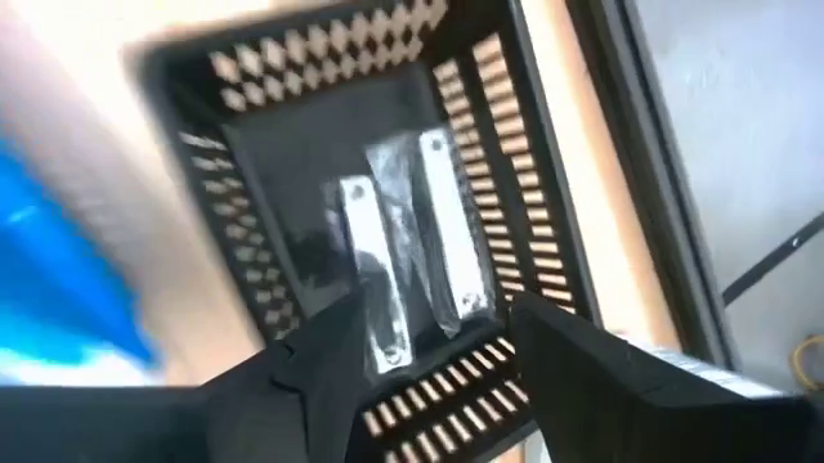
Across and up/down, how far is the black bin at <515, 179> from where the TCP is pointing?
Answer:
right by 31mm / up by 19mm
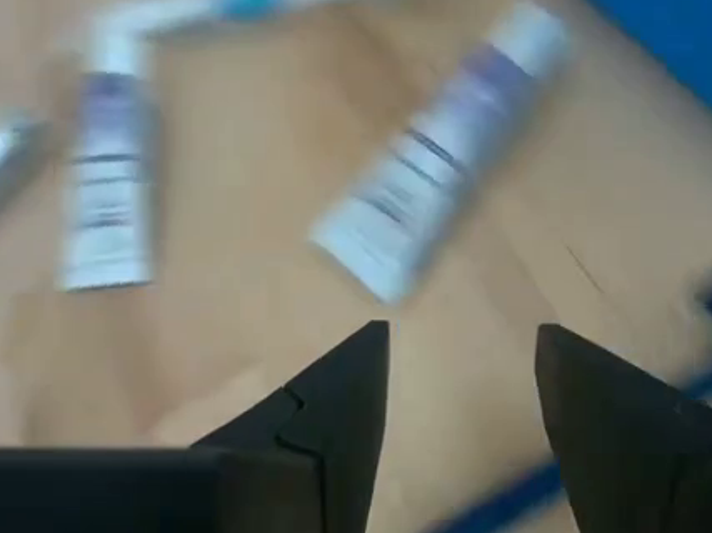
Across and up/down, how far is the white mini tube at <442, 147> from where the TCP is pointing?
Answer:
left by 4mm / up by 27mm
